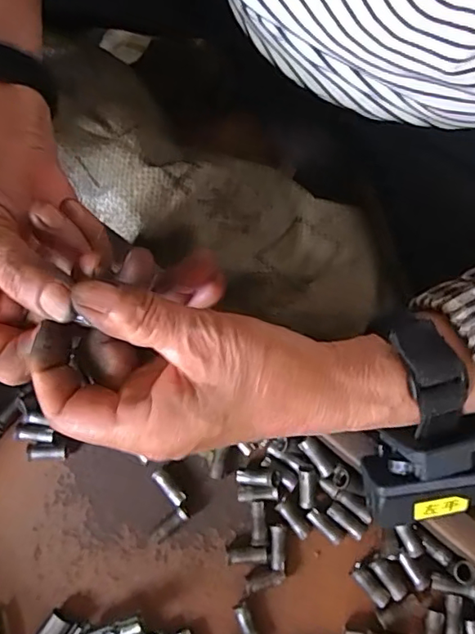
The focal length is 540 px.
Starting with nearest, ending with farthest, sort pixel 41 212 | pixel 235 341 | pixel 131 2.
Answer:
pixel 235 341
pixel 41 212
pixel 131 2

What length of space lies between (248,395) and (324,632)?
7.22 inches

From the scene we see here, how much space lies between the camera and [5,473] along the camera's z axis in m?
0.345

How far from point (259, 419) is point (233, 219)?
20.1 centimetres

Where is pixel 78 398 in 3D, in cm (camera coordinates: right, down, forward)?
(-6.5, 3.3, 22.1)

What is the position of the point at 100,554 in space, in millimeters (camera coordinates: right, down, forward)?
(-83, 145, 330)

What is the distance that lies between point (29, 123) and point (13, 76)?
2.5cm

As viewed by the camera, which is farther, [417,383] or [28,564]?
[28,564]

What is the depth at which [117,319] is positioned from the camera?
0.692 feet

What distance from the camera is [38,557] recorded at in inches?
13.04

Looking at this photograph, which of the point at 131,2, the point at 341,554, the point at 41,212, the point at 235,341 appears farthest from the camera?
the point at 131,2

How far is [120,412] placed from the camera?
21.5cm

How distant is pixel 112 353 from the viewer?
0.778 feet

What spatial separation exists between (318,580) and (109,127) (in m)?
0.335

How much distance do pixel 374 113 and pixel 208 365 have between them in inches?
9.38

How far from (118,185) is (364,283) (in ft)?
0.593

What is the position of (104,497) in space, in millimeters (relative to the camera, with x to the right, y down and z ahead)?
(-84, 114, 340)

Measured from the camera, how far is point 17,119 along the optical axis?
281mm

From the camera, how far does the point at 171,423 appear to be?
21.3 centimetres

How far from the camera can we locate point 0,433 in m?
0.350

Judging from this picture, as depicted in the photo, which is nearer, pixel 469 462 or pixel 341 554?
pixel 469 462

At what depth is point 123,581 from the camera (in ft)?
1.068
